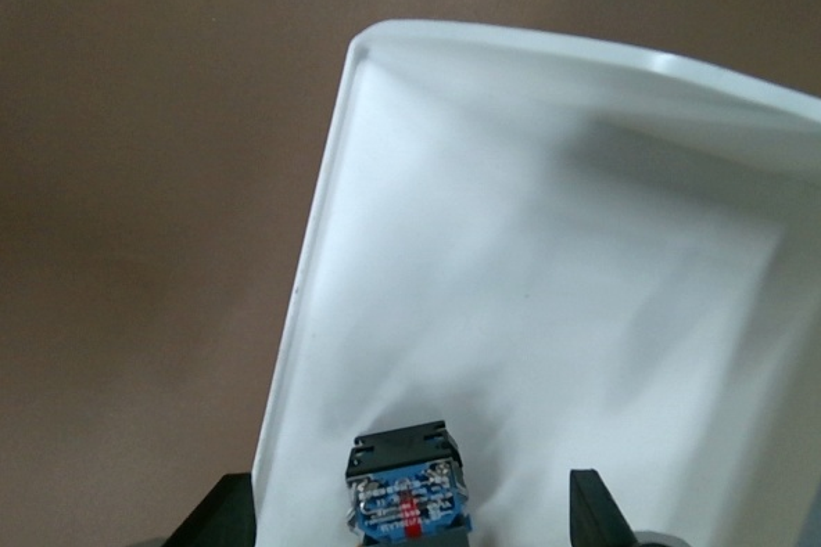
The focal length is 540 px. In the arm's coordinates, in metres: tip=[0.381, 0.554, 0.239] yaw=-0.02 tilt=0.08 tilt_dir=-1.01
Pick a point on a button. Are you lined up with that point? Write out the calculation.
Button: at (409, 503)
Where the gripper would land: (412, 458)
Error right in the image ≈ -0.001 m
Error up in the image ≈ -0.013 m
Image right, in the arm's axes = (cos(yaw), sin(yaw)) = (cos(-0.02), sin(-0.02)) = (1.000, -0.020)
Image up, in the arm's axes = (-sin(yaw), cos(yaw)) = (0.020, 1.000)
Move = error right × image right + error up × image up = -0.001 × (1.000, -0.020) + (-0.013) × (0.020, 1.000) = (-0.001, -0.013) m
New position = tip + move = (0.381, 0.554) + (-0.001, -0.013) = (0.380, 0.541) m
Distance to move = √((-0.001)² + (-0.013)²) = 0.013 m
Lined up (within 0.02 m)? 0.013 < 0.02, so yes
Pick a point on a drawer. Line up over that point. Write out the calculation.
Drawer: at (556, 255)
Where the gripper would land: (412, 458)
Error right in the image ≈ 0.054 m
Error up in the image ≈ 0.063 m
Image right, in the arm's axes = (cos(yaw), sin(yaw)) = (cos(-0.02), sin(-0.02)) = (1.000, -0.020)
Image up, in the arm's axes = (-sin(yaw), cos(yaw)) = (0.020, 1.000)
Move = error right × image right + error up × image up = 0.054 × (1.000, -0.020) + 0.063 × (0.020, 1.000) = (0.055, 0.062) m
New position = tip + move = (0.381, 0.554) + (0.055, 0.062) = (0.436, 0.616) m
Distance to move = √(0.055² + 0.062²) = 0.083 m
Lined up to begin with (within 0.02 m)? 0.083 ≥ 0.02, so no
